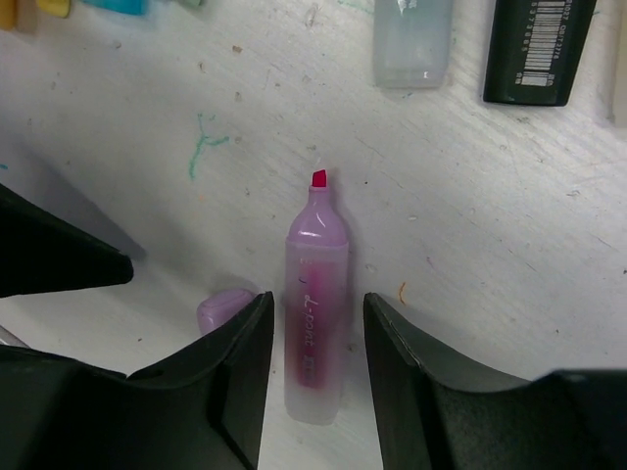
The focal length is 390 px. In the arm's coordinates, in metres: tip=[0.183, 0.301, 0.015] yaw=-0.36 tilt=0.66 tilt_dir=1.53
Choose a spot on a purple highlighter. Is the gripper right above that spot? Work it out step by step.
Purple highlighter: pixel (316, 244)
Where the gripper would land: (317, 287)
Error right in the picture: about 0.001 m
Error up in the picture: about 0.019 m
Picture right, in the arm's axes = (cos(yaw), sin(yaw)) = (cos(-0.36), sin(-0.36)) = (0.936, -0.352)
Picture up, in the arm's axes = (-sin(yaw), cos(yaw)) = (0.352, 0.936)
Move = error right * picture right + error up * picture up = 0.001 * (0.936, -0.352) + 0.019 * (0.352, 0.936) = (0.008, 0.017) m
New position = tip + move = (0.183, 0.301) + (0.008, 0.017) = (0.191, 0.318) m
Distance to move = sqrt(0.008^2 + 0.017^2) = 0.019 m
Lined up (within 0.02 m)? 0.019 < 0.02, so yes
